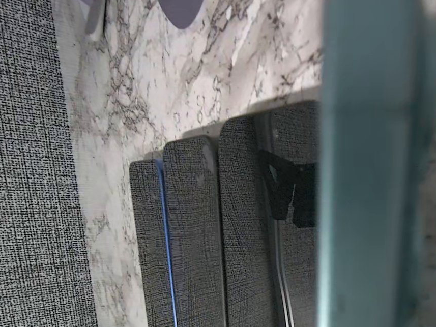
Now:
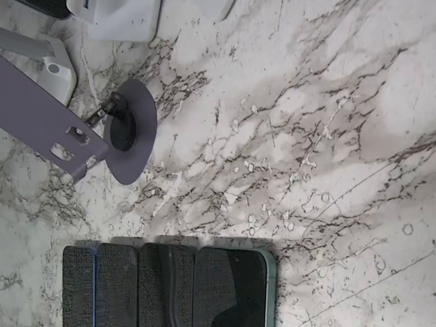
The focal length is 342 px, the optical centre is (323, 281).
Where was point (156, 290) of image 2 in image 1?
[246, 212]
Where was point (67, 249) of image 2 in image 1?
[132, 170]
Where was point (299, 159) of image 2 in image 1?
out of view
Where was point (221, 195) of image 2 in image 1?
out of view
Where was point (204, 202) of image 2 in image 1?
out of view
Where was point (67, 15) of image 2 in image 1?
out of view
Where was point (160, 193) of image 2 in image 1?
[241, 7]
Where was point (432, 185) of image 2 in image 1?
out of view
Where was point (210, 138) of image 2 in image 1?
out of view
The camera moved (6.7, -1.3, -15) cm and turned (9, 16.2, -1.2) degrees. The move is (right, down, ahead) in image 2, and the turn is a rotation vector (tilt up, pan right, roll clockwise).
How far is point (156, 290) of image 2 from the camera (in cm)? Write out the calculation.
In image 1: (246, 212)
Lens distortion: small, but non-square pixels can throw off triangulation
Depth ≈ 27.5 cm
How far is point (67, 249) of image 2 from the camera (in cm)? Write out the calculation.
In image 1: (132, 170)
Lens distortion: small, but non-square pixels can throw off triangulation
Depth ≈ 35.5 cm
